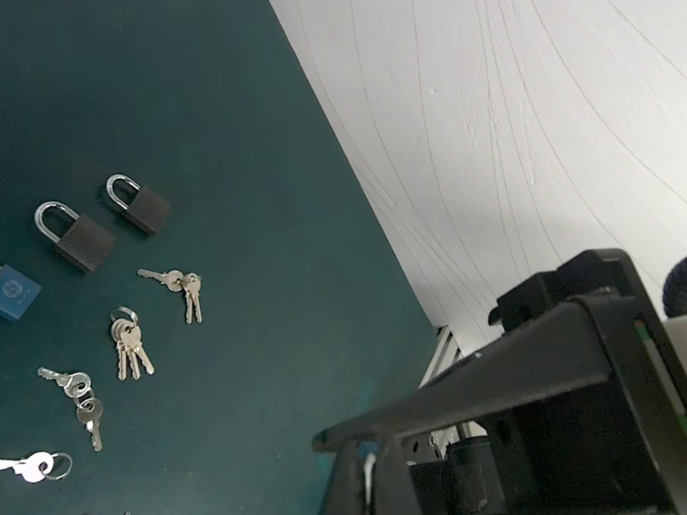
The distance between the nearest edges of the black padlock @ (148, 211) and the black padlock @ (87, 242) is 26 mm.
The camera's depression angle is 33 degrees.
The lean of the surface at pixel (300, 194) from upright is 90 degrees.
